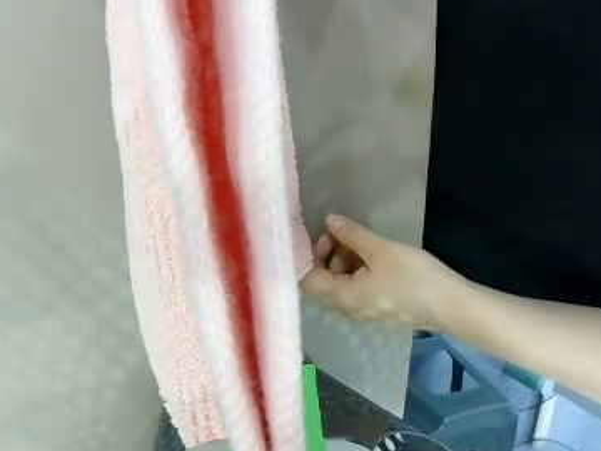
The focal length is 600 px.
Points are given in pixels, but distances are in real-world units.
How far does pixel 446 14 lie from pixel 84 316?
17.59 inches

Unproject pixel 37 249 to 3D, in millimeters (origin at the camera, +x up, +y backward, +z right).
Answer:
(-19, -463, -215)

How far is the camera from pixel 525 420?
1923 mm

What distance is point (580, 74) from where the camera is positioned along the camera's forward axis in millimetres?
425

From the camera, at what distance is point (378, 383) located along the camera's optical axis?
1.997 feet

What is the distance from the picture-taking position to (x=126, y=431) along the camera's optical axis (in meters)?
0.52

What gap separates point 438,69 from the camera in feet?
1.93

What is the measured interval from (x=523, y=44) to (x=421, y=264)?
8.17 inches

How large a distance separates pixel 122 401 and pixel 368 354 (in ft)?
0.80

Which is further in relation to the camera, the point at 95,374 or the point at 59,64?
the point at 95,374

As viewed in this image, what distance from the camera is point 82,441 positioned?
0.50m

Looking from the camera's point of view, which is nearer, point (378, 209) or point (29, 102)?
point (29, 102)

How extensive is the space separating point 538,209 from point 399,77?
181 millimetres

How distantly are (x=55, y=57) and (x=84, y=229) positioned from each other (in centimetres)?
14.3

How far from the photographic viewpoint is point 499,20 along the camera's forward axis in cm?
50.1

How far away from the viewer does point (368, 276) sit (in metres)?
0.48

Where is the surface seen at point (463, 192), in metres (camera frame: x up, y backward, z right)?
(0.032, -0.567, 0.157)

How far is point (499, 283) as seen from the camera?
0.56 metres

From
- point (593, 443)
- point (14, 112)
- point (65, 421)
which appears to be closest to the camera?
point (14, 112)

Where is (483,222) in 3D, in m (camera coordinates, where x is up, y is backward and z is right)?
(0.003, -0.547, 0.171)

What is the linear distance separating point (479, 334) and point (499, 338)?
0.02 meters

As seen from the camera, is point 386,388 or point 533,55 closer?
point 533,55

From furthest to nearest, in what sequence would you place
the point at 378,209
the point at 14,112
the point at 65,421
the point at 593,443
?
the point at 593,443 → the point at 378,209 → the point at 65,421 → the point at 14,112
